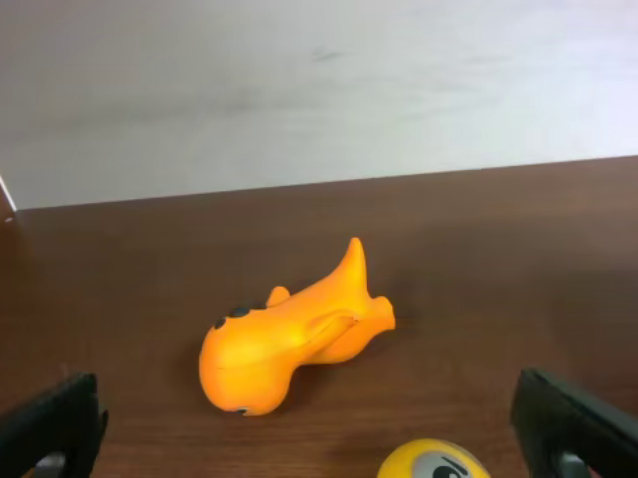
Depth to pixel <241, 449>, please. 27.3 centimeters
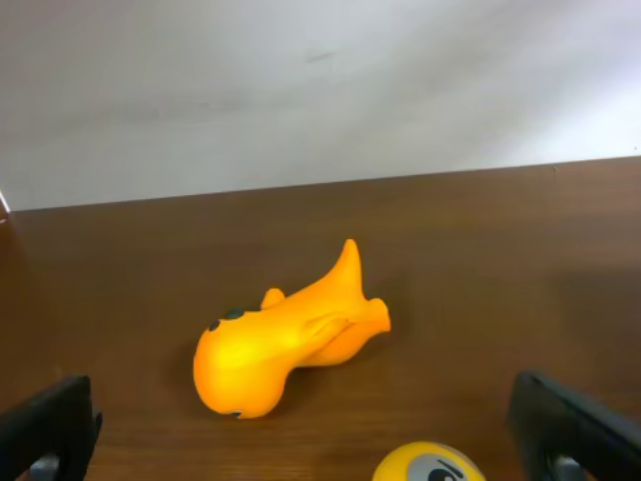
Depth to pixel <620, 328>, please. 32.8 centimeters
